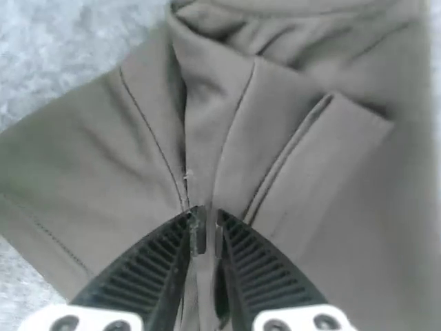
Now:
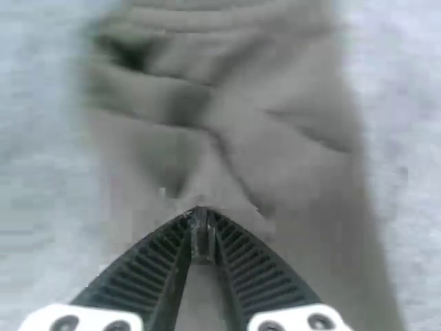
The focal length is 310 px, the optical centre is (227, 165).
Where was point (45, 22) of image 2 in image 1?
out of view
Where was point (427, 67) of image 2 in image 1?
out of view
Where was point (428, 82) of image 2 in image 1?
out of view
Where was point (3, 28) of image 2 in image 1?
out of view
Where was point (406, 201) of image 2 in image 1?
out of view
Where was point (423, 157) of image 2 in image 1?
out of view
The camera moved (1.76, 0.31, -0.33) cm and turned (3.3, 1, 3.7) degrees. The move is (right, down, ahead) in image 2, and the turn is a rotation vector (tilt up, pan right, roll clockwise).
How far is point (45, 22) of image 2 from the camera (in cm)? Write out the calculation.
Same point in image 1: out of view, so can't triangulate
Depth by eye ≈ 12.4 cm
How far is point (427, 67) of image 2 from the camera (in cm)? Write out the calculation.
Same point in image 1: out of view, so can't triangulate
Depth by eye ≈ 14.3 cm
